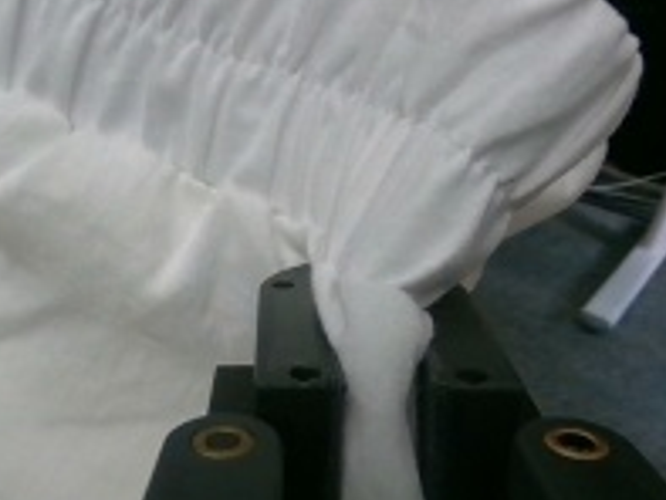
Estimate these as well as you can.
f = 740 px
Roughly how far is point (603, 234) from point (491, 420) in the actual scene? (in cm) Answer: 191.4 centimeters or so.
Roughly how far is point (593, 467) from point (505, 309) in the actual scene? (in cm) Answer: 154.8 centimeters or so.
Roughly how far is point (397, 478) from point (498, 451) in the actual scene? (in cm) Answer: 1.2 centimeters or so.
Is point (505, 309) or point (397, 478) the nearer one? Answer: Point (397, 478) is in front.
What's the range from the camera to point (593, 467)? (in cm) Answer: Point (593, 467) sits about 6.9 centimeters away.
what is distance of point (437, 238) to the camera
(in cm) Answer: 10.9 centimeters or so.
